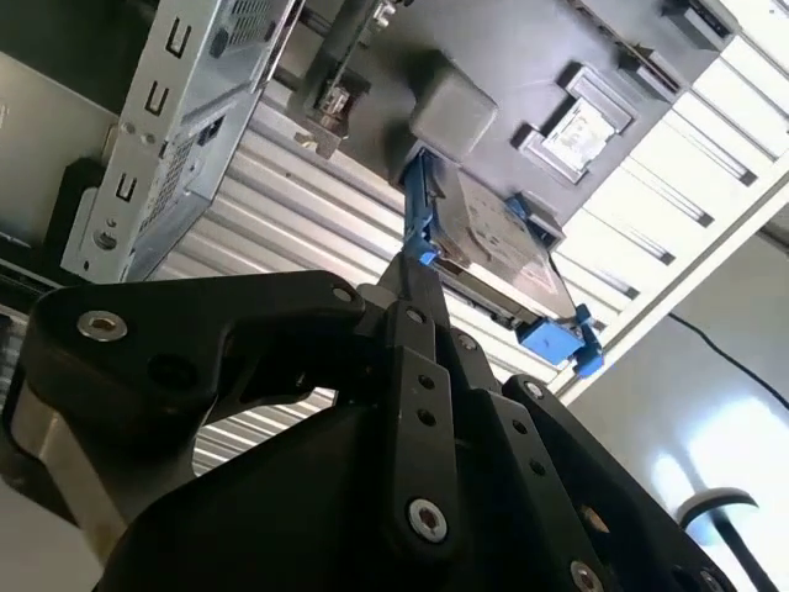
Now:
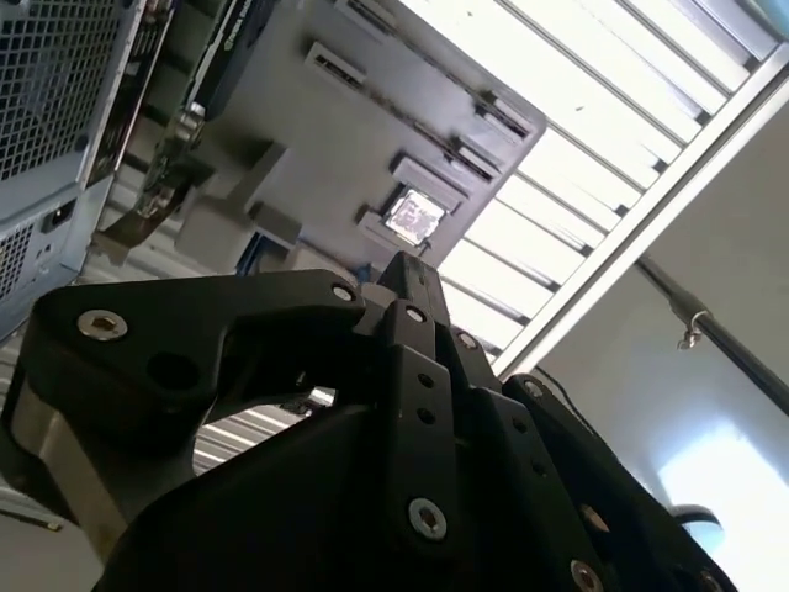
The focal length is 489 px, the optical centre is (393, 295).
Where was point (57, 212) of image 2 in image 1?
[212, 125]
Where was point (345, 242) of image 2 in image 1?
[499, 167]
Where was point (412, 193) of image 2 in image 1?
[583, 108]
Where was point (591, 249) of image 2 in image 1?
[753, 177]
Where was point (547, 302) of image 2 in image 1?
[697, 237]
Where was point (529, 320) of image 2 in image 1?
[674, 257]
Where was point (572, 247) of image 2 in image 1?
[733, 175]
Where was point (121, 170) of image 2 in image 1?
[268, 85]
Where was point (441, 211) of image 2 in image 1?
[611, 130]
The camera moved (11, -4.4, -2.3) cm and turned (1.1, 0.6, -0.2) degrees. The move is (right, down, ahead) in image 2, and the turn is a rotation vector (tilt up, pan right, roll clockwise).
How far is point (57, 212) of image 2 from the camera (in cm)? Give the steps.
In image 1: (212, 125)
Lens distortion: small
Without the rotation = (212, 125) rotated by (-1.1, -0.6, 0.2) degrees = (208, 134)
Parallax in x = 208 − 57 = 151 px
Pixels from centre = 208 − 393 = -185 px
Depth = (focal length × move right − pixels from centre × move ahead) / parallax = (489 × 11 − (-185) × (-2.3)) / 151 = (5379 − 425.5) / 151 = 4953.5 / 151 = 32.8 cm
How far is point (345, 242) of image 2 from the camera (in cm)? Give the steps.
In image 1: (499, 167)
Lens distortion: small
Without the rotation = (499, 167) rotated by (-1.1, -0.6, 0.2) degrees = (494, 178)
Parallax in x = 494 − 345 = 149 px
Pixels from centre = 494 − 393 = 101 px
Depth = (focal length × move right − pixels from centre × move ahead) / parallax = (489 × 11 − 101 × (-2.3)) / 149 = (5379 − (-232.3)) / 149 = 5611.3 / 149 = 37.7 cm
